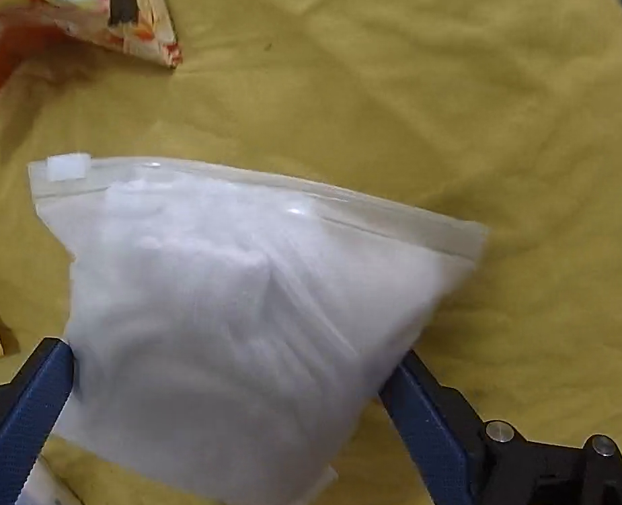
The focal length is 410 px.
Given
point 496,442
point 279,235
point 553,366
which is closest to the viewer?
point 496,442

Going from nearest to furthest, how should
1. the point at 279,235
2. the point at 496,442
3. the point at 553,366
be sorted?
the point at 496,442, the point at 279,235, the point at 553,366

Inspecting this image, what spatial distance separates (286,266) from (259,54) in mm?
50

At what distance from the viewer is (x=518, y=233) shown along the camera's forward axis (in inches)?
3.92

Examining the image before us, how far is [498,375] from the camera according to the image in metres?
0.115

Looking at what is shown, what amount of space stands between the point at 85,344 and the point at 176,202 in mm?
48

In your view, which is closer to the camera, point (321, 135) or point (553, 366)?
point (321, 135)

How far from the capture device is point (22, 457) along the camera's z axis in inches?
2.52

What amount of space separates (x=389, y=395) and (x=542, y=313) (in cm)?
5.1

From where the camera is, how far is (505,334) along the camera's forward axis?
110mm

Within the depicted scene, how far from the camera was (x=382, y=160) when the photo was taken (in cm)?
9.5

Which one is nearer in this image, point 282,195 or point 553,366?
point 282,195

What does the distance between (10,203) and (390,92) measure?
0.363 feet

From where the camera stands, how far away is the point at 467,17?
8.3 centimetres

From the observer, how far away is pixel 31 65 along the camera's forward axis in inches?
3.47

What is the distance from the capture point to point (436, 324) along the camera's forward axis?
0.110 m

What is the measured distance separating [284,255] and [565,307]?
87mm

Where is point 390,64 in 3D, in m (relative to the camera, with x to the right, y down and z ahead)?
(0.020, -0.042, 0.087)

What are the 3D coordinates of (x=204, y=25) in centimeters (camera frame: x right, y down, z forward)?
(-2.3, -5.4, 8.5)

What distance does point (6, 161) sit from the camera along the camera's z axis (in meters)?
0.095

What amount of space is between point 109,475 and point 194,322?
0.308ft

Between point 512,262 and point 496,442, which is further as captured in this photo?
point 512,262

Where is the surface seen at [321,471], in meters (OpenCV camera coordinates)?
(0.006, 0.068, 0.116)
